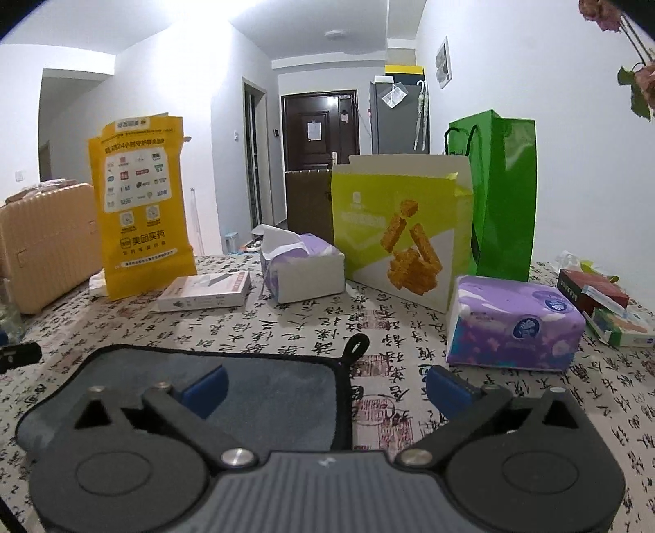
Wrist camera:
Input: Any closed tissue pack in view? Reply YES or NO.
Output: YES.
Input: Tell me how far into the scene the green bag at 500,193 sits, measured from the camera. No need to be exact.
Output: The green bag at 500,193 sits about 0.34 m away.
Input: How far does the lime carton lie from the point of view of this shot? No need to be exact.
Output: 0.37 m from the camera.
